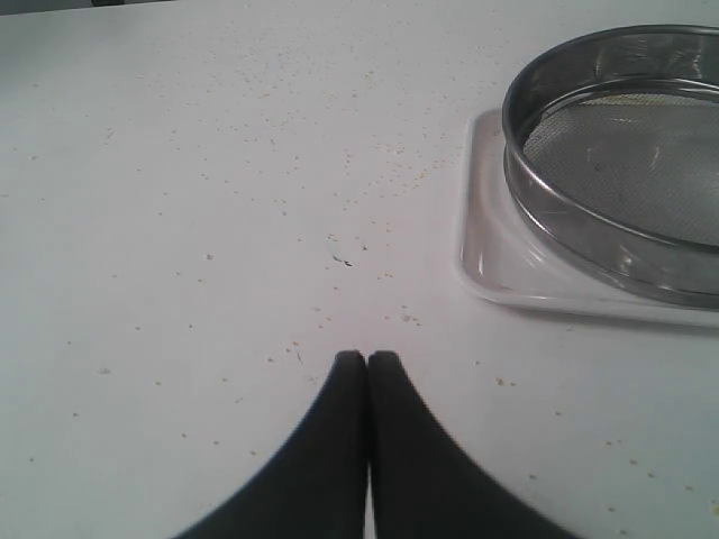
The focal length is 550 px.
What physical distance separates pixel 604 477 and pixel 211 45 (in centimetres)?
52.2

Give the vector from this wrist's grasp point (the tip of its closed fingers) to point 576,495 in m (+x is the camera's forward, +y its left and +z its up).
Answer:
(0.106, -0.086, -0.069)

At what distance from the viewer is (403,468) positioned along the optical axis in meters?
0.074

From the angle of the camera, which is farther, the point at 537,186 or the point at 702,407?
the point at 537,186

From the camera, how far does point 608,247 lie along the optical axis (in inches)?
10.89

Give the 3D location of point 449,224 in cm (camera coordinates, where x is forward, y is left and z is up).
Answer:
(34.7, -5.8, 1.3)

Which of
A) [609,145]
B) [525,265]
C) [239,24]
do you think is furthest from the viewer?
[239,24]

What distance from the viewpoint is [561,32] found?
1.704 ft

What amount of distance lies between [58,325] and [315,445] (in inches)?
11.31

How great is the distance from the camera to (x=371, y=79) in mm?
491

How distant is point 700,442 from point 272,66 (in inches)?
17.54

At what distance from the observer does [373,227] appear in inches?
13.81

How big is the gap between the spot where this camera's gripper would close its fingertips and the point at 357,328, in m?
0.176

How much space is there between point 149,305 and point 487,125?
263mm

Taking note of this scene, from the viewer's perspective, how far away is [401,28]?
21.96 inches

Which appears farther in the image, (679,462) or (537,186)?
(537,186)

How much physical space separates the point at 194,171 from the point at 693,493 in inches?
13.99

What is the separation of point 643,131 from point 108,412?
371 mm

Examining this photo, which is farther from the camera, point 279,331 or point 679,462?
point 279,331

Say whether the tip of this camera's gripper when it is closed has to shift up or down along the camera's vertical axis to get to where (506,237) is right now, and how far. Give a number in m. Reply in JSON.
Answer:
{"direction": "up", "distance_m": 0.036}

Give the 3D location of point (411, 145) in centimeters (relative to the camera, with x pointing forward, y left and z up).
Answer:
(41.2, -4.0, 7.4)

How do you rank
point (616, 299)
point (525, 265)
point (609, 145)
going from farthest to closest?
1. point (609, 145)
2. point (525, 265)
3. point (616, 299)

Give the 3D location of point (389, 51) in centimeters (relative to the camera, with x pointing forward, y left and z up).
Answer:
(52.6, -2.9, 18.4)

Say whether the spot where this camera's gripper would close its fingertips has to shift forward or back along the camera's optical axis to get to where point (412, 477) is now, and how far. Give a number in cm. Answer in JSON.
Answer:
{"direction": "back", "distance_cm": 4.8}

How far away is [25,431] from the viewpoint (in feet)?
0.882

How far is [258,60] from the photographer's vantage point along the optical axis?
540 mm

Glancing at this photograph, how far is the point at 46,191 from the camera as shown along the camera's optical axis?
0.413 meters
